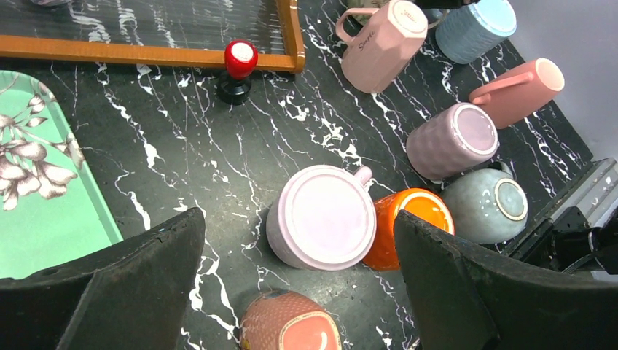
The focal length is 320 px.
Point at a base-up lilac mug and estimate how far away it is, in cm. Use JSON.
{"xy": [321, 220], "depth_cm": 29.5}
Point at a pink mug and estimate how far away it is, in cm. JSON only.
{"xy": [520, 91], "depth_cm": 47.8}
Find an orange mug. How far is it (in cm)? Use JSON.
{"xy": [417, 200], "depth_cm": 33.7}
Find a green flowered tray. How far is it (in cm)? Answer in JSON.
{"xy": [57, 220], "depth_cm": 29.2}
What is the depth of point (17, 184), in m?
0.29
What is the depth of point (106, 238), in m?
0.30
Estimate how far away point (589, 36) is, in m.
0.57
